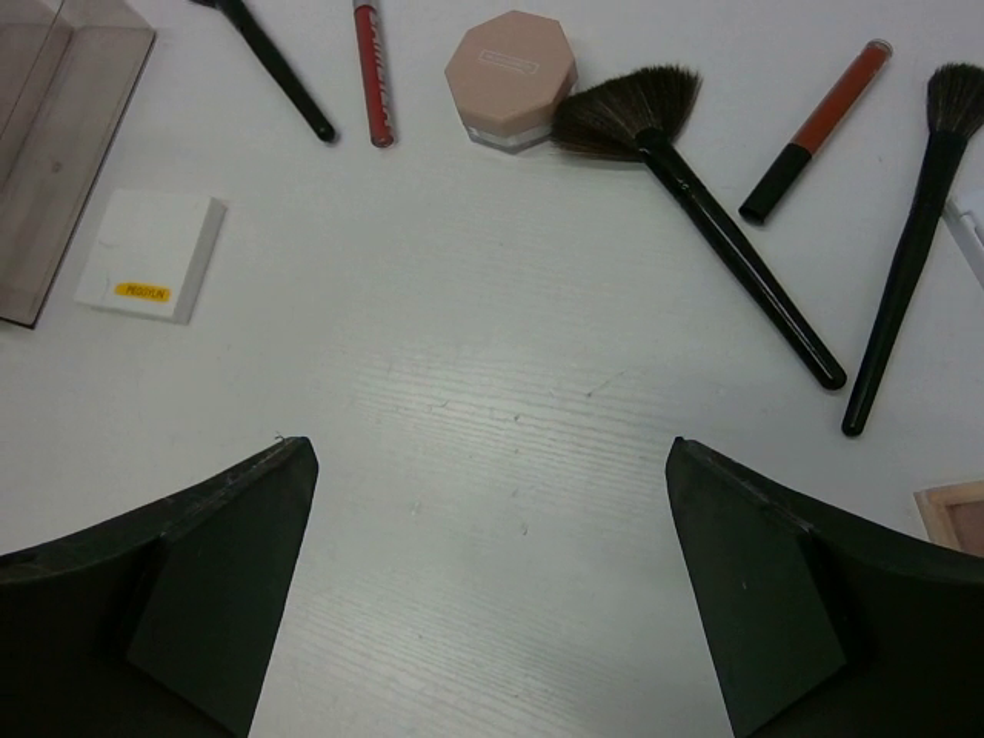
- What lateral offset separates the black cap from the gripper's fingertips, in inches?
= right 5.4
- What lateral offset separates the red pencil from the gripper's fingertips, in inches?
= left 2.4
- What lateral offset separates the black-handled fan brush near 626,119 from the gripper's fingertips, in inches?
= right 2.6
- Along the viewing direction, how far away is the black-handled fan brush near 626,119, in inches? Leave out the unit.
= 11.6
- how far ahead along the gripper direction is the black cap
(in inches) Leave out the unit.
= 6.6
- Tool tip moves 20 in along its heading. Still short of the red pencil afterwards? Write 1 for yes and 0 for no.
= 0
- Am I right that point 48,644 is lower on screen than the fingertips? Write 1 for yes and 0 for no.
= 1
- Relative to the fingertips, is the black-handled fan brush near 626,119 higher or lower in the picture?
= higher
